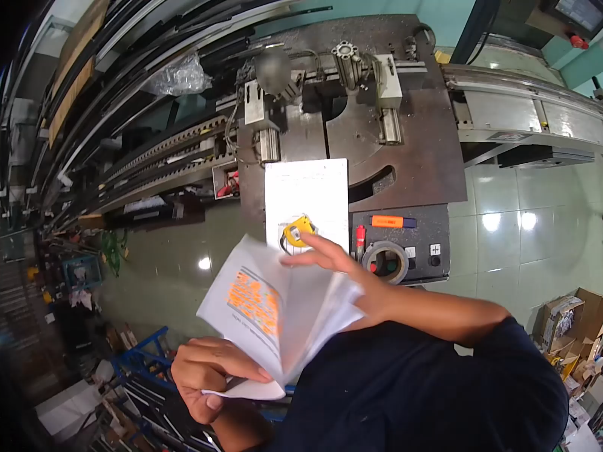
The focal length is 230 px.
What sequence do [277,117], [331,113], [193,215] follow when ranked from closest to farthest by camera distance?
[277,117], [331,113], [193,215]

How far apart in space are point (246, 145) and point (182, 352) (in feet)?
1.75

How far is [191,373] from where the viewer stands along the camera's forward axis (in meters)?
0.17

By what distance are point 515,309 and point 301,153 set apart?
192.3 centimetres

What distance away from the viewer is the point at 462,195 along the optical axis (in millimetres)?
471

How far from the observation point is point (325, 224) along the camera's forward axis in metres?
0.56

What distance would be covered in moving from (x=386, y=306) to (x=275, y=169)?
0.42 m

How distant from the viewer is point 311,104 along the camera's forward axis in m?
0.54

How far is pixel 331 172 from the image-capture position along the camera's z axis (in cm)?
53.9

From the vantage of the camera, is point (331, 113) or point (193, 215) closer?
point (331, 113)

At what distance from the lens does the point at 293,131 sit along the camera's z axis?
56.6 cm

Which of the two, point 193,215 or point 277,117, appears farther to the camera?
point 193,215

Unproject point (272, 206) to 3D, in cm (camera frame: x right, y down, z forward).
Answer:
(-7.4, -4.9, 58.2)

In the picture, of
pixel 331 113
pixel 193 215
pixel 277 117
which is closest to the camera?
pixel 277 117

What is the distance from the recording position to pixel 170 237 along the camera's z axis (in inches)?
77.04

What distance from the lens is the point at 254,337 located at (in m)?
0.16

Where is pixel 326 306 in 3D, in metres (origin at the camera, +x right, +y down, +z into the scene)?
(0.021, 0.070, 0.192)

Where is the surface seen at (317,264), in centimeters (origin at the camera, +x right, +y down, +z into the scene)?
(2.1, 5.1, 30.3)

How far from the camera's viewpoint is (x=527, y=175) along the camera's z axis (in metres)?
1.02

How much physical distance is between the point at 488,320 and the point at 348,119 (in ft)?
1.74

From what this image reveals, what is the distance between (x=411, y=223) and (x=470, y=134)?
0.32 m

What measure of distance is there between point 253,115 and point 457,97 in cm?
59.8
